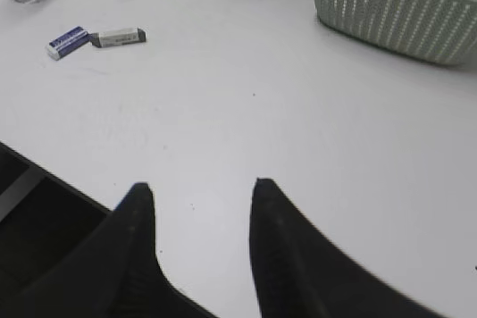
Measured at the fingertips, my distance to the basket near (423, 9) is 38.4 cm.
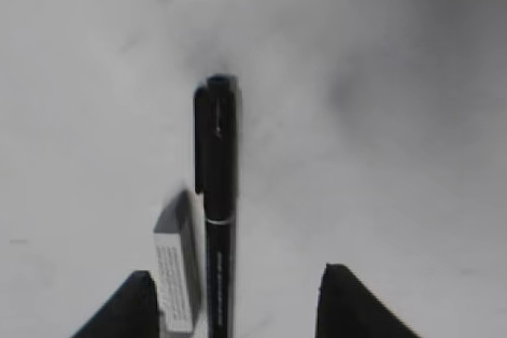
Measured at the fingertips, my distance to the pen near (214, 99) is 7.2 cm.
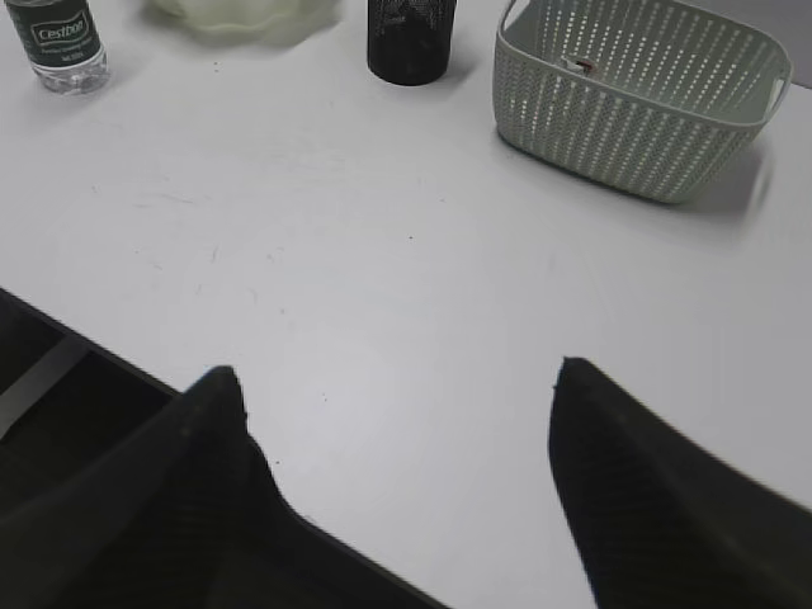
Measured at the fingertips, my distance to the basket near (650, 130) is 38.0 cm.
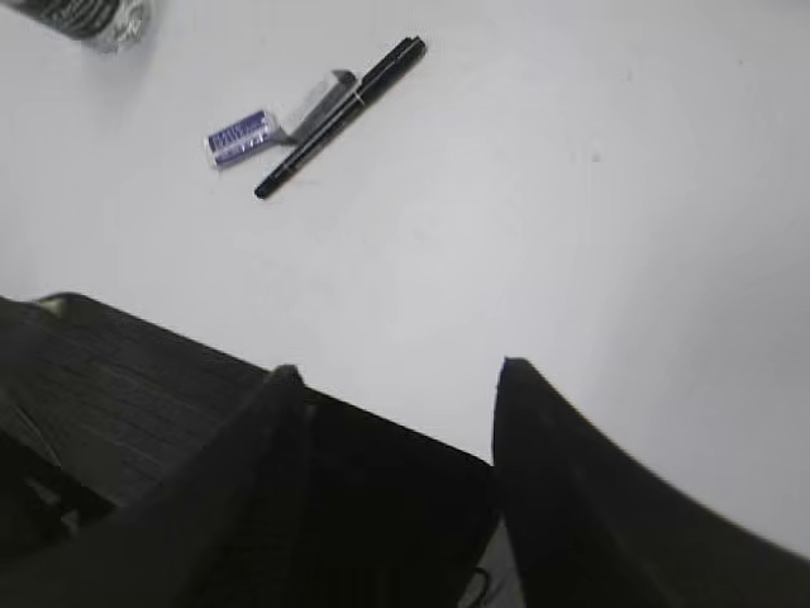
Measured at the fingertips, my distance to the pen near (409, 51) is 28.8 cm.
